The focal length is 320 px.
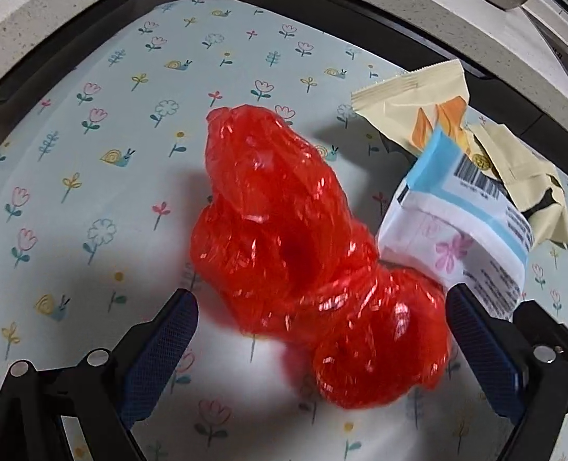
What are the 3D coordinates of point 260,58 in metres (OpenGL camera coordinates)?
(-0.023, 0.145, -0.247)

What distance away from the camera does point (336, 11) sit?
0.992ft

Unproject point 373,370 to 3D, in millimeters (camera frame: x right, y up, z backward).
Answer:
(35, -58, -119)

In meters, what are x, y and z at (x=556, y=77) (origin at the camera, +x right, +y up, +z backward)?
(0.369, 0.200, -0.286)

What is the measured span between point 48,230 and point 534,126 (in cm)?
54.5

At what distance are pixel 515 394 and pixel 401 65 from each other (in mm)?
377

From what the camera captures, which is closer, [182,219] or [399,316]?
[399,316]

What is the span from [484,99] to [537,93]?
0.076 m

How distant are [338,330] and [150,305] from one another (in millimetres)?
93

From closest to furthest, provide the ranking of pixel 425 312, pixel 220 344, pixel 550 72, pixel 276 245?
pixel 276 245, pixel 425 312, pixel 220 344, pixel 550 72

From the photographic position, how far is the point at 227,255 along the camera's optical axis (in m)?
0.110

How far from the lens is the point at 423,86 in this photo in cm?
18.0

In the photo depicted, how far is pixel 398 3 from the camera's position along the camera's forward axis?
0.887ft

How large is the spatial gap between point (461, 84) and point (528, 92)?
0.215 meters

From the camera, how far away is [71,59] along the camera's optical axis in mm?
198

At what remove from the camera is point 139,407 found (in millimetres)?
71

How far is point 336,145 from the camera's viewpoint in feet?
0.723

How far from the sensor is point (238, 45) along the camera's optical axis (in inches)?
9.83

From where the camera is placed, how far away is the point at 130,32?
0.233 metres

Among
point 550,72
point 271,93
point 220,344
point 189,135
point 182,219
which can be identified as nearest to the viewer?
point 220,344

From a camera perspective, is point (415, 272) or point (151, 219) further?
point (151, 219)

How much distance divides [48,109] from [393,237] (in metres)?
0.248
